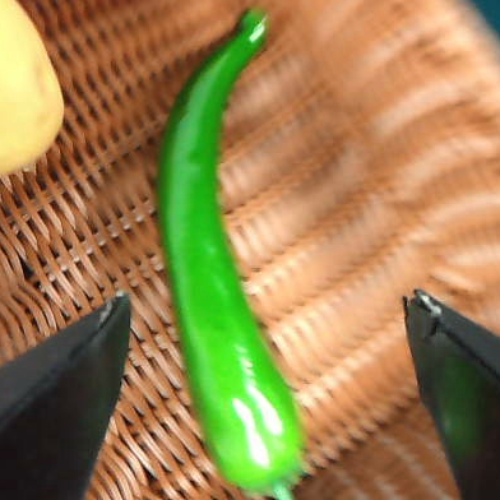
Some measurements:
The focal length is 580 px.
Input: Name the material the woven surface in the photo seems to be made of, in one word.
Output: Wicker
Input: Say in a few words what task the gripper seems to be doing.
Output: Picking up a green pepper
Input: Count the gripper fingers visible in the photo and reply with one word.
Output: Two
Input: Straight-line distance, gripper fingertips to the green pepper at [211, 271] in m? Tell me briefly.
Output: Roughly 0.060 m.
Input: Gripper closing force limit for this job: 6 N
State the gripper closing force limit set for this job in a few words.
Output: 6 N
